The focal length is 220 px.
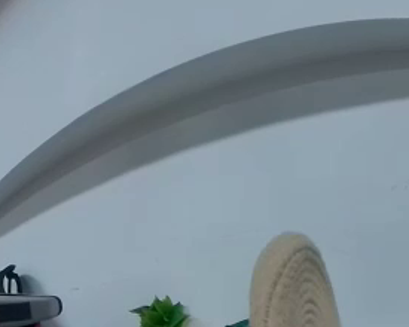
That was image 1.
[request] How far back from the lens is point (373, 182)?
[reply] 19.8in.
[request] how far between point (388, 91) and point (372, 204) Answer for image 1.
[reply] 13.8in.
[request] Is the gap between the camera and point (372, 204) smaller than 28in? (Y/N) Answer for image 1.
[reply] Y.
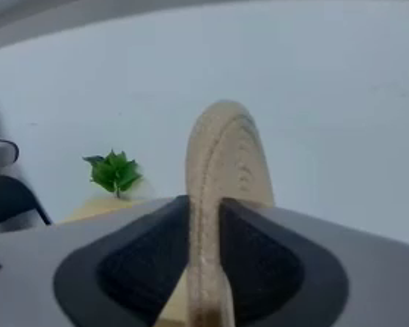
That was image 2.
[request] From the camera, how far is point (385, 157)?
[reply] 21.8in.
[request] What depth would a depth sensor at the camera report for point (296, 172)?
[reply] 24.5in.
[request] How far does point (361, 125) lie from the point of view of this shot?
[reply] 21.1in.
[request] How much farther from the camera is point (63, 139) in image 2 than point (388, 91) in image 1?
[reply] 9.6in.
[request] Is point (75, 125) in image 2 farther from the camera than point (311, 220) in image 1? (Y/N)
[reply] Y.
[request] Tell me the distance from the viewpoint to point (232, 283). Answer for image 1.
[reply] 23.7in.
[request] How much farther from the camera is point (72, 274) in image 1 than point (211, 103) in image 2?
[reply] 10.1in.
